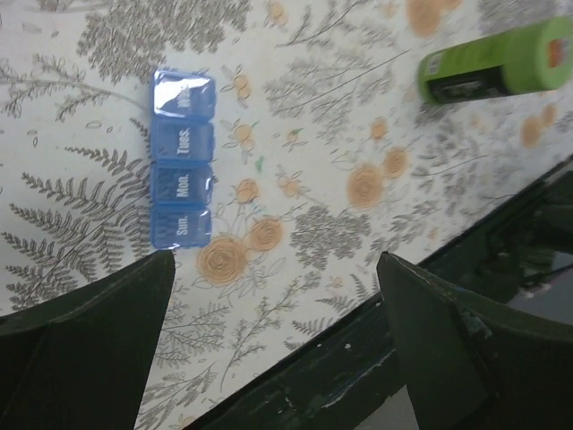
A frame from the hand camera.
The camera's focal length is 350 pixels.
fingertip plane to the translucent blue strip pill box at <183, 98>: 0.115 metres
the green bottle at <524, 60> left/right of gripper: right
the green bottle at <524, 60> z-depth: 0.246 metres
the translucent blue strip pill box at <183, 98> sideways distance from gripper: 0.059 metres left
